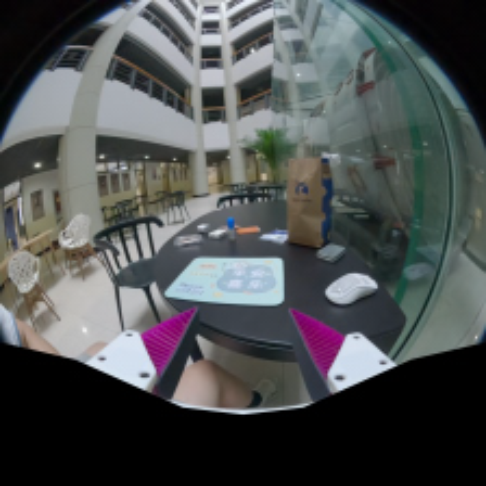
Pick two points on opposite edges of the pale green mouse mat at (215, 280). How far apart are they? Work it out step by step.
Actual size ≈ 26.8 cm
Endpoints: (174, 280), (283, 280)
Size in the image = 283 - 174 = 109 px
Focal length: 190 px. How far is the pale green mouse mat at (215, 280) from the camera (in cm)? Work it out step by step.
Depth = focal length × actual size / size in the image = 190 × 26.8 / 109 = 46.7 cm
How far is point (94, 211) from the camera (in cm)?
288.4
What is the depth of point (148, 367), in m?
0.068
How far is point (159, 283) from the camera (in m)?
0.452
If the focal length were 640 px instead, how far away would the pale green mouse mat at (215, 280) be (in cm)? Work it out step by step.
Depth = focal length × actual size / size in the image = 640 × 26.8 / 109 = 157.4 cm
